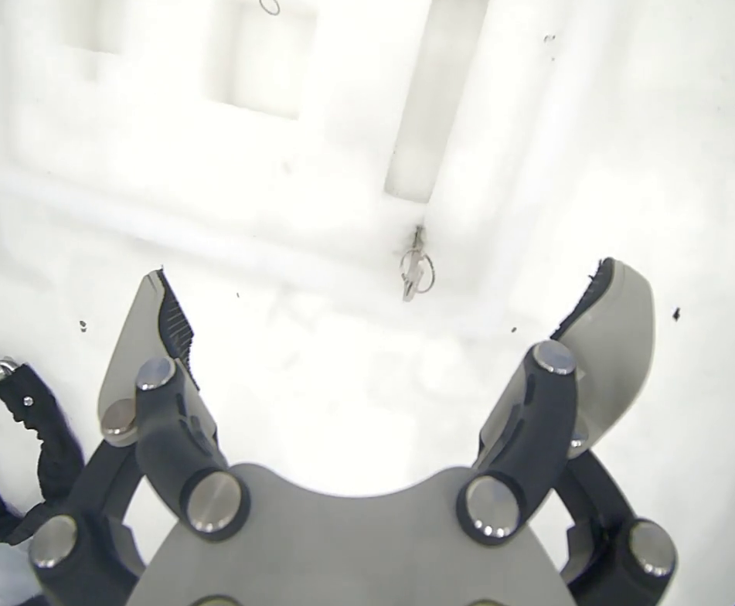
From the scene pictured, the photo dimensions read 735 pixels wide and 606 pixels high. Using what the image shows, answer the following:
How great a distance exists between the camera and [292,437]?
0.288 metres

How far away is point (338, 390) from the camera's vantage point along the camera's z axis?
10.43 inches

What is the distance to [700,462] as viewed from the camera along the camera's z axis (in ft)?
0.801

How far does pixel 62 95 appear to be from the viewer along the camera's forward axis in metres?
0.175

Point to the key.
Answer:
[417,270]

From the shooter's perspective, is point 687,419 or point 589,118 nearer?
point 589,118

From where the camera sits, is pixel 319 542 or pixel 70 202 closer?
pixel 319 542

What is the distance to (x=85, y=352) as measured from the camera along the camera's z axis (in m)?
0.287

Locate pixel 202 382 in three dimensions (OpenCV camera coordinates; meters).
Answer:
(-0.122, 0.058, 0.281)

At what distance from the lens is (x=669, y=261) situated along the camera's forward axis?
0.197m

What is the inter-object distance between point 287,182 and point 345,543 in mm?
156

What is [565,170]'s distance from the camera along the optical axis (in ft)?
0.615

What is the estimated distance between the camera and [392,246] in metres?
0.181

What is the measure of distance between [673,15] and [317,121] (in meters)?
0.183

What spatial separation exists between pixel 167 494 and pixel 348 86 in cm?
16.2

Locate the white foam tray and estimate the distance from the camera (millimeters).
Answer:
[318, 197], 178 millimeters

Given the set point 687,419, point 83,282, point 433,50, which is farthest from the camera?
point 83,282

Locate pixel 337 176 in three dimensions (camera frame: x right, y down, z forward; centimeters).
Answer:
(-1.6, -6.1, 17.4)

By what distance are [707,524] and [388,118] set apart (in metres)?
0.355
